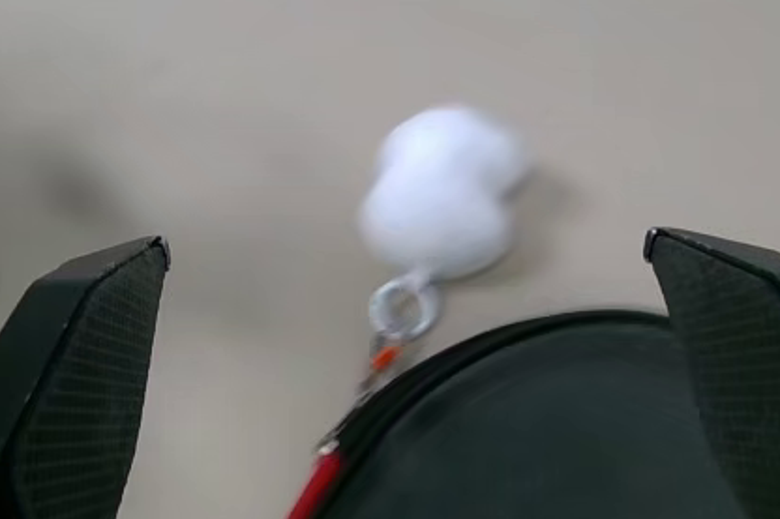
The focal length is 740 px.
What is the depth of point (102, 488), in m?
0.077
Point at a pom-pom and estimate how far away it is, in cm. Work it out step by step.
Position in the image: (450, 188)
Edges: (421, 269), (472, 110)
Span in pixels = √((472 - 421)² + (269 - 110)²) = 167 px
Actual span ≈ 6.7 cm
Distance = focal length × actual span / span in pixels = 740 × 6.7 / 167 = 29.7 cm
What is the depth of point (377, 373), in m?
0.264
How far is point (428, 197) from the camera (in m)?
0.287
